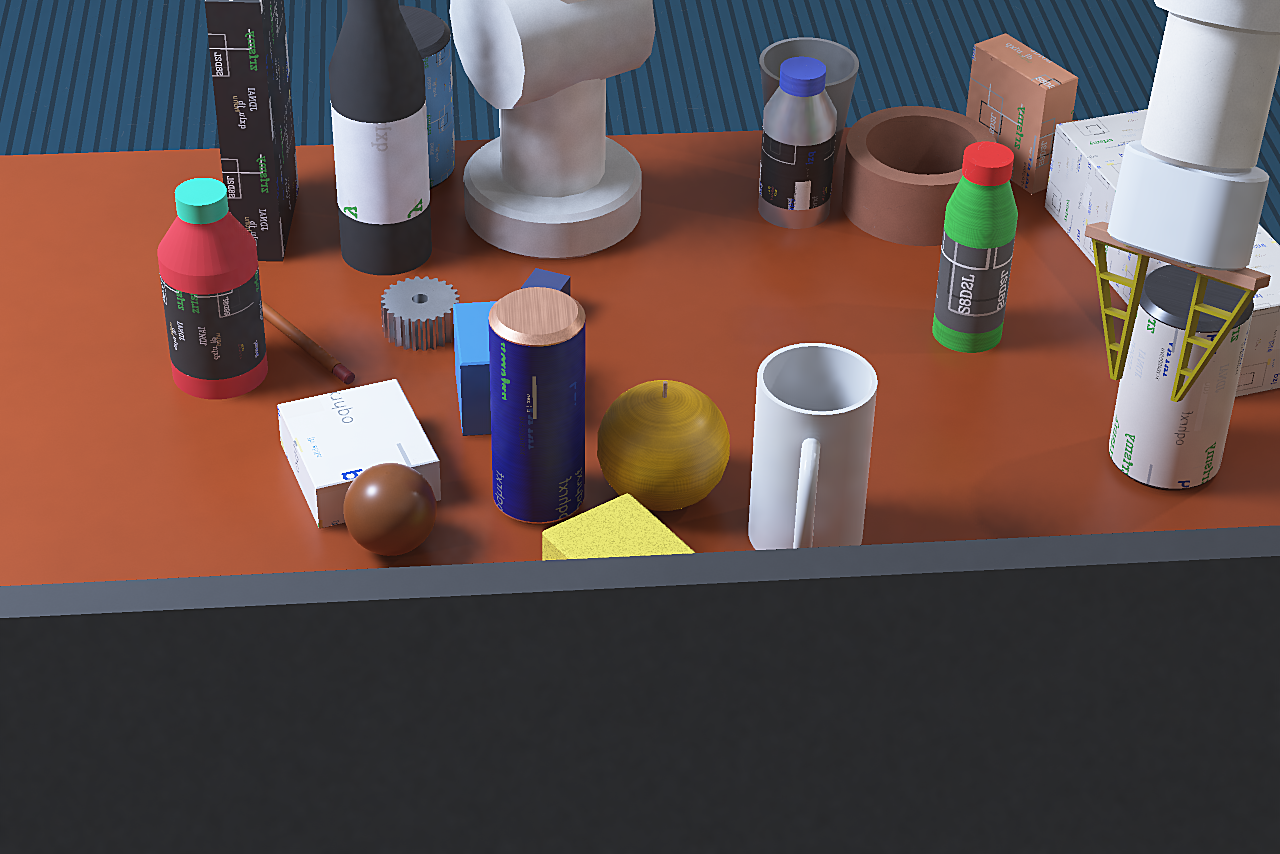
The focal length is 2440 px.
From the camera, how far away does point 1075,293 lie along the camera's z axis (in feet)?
5.211

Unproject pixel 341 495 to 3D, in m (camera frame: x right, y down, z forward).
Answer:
(-0.169, 0.039, 1.380)

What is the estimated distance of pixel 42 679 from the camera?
3.379 feet

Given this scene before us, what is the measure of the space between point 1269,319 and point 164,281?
0.663 meters

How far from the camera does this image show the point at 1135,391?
1.400 meters

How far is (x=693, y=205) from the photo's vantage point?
5.457ft

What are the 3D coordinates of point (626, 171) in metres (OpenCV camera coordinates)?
(-0.009, -0.171, 1.630)

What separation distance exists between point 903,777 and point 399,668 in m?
0.242

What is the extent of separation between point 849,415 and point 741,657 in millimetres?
276

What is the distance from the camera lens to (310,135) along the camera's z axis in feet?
11.255

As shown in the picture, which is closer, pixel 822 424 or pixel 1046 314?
pixel 822 424

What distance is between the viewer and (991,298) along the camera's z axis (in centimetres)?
151.1

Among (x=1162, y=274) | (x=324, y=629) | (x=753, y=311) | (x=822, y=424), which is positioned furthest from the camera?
(x=753, y=311)

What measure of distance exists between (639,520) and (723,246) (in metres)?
0.334

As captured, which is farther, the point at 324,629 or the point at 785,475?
the point at 785,475

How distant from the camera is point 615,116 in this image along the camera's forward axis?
11.437 feet

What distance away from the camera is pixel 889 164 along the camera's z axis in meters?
1.689
